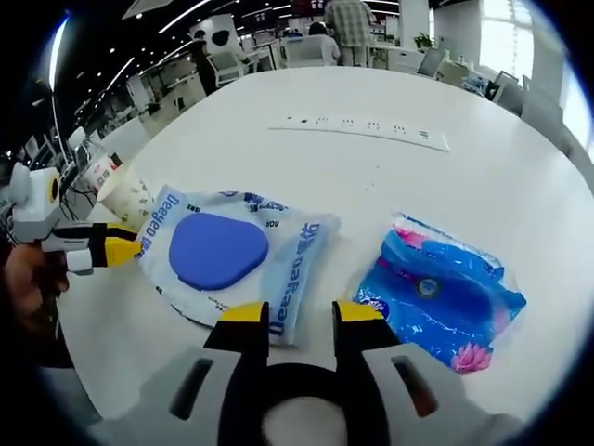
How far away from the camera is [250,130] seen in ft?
0.992

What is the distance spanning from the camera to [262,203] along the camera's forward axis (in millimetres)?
179

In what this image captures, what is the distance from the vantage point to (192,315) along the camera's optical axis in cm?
12.8

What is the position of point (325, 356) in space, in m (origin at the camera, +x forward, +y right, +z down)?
(0.104, 0.017, 0.088)

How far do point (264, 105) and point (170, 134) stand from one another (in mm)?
274

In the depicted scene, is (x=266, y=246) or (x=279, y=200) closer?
(x=266, y=246)

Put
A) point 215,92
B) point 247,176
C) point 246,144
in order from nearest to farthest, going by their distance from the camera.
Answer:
point 247,176
point 246,144
point 215,92

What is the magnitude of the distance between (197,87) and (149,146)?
13.154 feet

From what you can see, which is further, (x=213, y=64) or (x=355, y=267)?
(x=213, y=64)

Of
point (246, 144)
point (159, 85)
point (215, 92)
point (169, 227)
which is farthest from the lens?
point (159, 85)

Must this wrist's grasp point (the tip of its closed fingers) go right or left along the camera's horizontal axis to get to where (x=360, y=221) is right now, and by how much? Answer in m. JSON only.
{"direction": "right", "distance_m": 0.041}

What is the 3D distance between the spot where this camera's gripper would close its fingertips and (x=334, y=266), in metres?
0.030

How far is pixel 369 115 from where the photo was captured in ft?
0.926

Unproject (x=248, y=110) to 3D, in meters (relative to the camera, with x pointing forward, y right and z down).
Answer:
(0.375, -0.113, -0.243)

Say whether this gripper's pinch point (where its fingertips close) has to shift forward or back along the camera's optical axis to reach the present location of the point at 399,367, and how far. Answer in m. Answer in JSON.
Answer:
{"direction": "back", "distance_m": 0.078}

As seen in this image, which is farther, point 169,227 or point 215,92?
point 215,92

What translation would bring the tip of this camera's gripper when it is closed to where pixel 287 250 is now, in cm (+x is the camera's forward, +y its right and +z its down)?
(1.7, -2.0, -3.3)

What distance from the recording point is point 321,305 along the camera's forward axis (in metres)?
0.126

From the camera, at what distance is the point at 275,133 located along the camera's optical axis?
10.99 inches

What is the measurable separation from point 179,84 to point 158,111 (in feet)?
3.862

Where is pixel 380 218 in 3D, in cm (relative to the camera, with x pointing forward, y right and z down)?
(16.1, 7.0, -0.1)

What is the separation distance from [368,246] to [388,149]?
14.5cm

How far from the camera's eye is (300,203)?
185 mm

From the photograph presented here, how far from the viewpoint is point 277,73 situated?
0.615 metres

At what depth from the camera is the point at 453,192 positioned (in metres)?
0.164

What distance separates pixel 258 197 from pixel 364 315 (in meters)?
0.140

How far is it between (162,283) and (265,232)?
116mm
